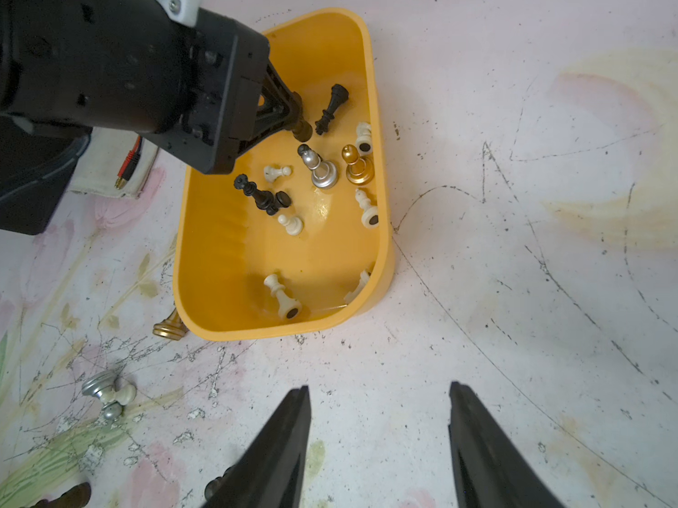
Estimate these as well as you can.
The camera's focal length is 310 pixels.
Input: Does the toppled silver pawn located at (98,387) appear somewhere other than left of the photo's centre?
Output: no
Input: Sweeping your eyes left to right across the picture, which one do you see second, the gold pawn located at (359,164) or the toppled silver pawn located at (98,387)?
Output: the gold pawn
